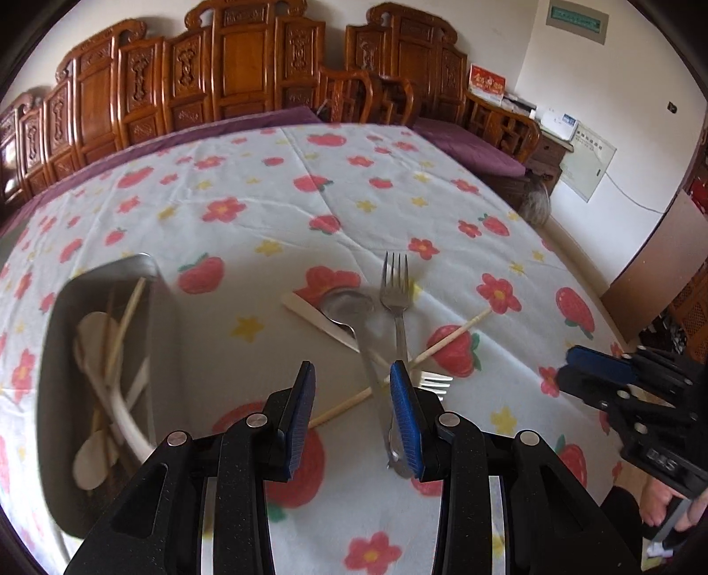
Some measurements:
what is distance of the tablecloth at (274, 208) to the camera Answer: Looks like 0.302m.
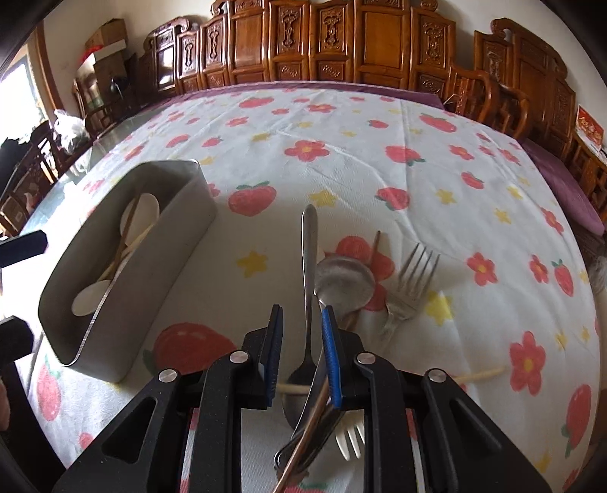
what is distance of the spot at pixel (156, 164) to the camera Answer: Looks like 0.205m.
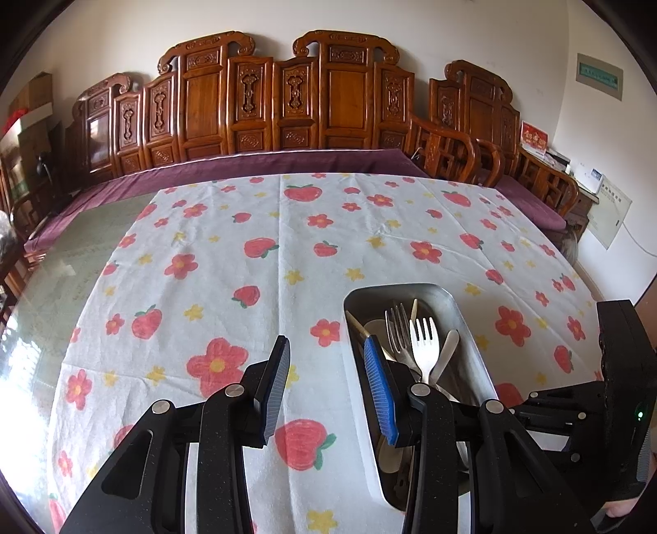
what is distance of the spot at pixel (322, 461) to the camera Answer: Looks like 0.178m.
